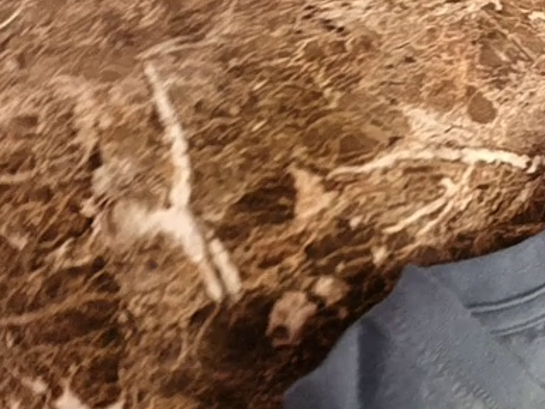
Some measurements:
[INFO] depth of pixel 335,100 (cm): 15.3
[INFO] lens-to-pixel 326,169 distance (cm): 14.7
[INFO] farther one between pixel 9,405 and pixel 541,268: pixel 541,268
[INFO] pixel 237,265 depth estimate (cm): 13.3
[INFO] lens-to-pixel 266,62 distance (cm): 14.7
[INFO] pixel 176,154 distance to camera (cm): 13.3
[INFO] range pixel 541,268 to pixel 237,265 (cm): 10.4
